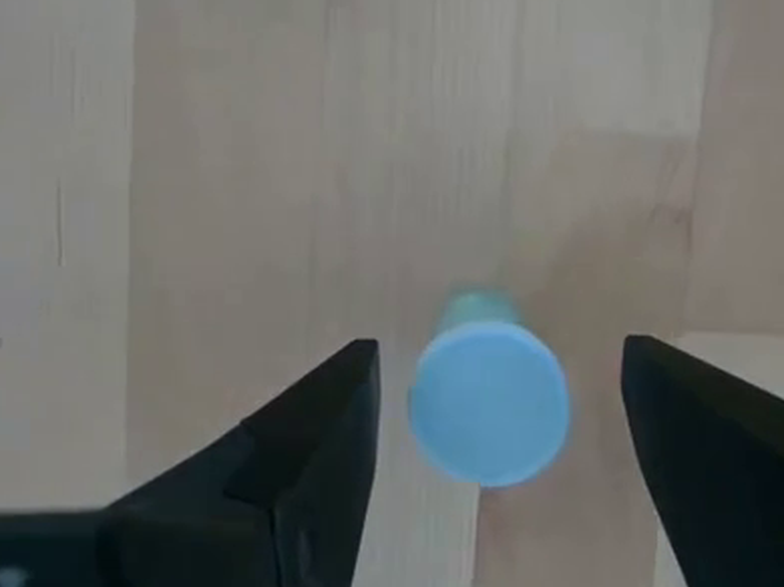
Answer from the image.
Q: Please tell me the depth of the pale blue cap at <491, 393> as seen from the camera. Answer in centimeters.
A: Looks like 10.0 centimeters.
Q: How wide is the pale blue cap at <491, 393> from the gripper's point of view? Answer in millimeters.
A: Maybe 24 millimeters.
